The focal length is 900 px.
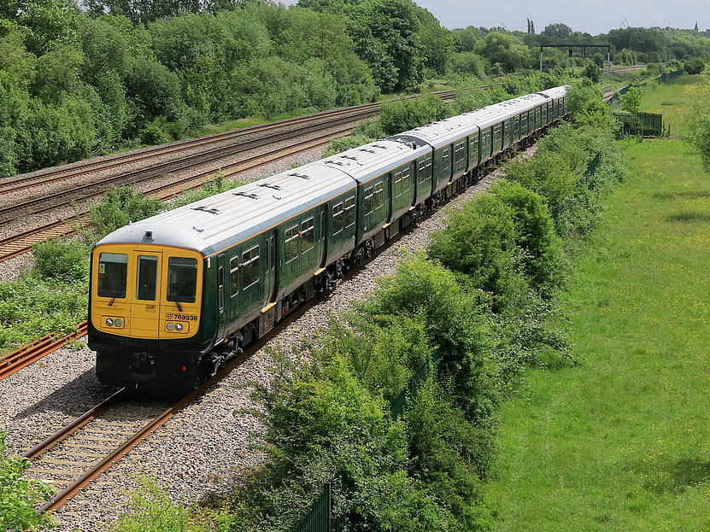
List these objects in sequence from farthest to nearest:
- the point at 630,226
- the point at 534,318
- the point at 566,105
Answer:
the point at 566,105
the point at 630,226
the point at 534,318

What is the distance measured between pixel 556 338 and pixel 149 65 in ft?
146

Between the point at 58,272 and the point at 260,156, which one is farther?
the point at 260,156

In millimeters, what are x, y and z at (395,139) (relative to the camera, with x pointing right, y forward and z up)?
(1441, 32406, 4561)

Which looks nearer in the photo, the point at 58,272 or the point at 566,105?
the point at 58,272

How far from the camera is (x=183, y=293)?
1562 centimetres

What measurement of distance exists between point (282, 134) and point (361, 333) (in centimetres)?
4123

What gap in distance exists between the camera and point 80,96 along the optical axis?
53179 mm

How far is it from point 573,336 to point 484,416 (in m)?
8.70

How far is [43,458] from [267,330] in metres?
6.94

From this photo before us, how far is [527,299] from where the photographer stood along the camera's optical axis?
82.5 feet

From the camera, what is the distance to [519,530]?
15.1 metres

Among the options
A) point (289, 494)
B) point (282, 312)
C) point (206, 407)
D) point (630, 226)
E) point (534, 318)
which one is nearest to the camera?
point (289, 494)

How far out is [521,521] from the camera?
50.7ft

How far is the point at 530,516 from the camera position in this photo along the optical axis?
15.6 m

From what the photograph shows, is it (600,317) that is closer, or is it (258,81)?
(600,317)

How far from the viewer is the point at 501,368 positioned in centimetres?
2072

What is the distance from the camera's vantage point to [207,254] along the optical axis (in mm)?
15692

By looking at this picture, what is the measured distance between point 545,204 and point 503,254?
693 cm

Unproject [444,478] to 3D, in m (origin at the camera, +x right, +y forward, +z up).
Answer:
(1.47, 14.95, -3.51)

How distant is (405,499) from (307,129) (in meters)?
48.4

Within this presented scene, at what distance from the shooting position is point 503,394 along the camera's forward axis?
20.4 m

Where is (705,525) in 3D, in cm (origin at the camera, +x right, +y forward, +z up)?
(594, 1566, -441)
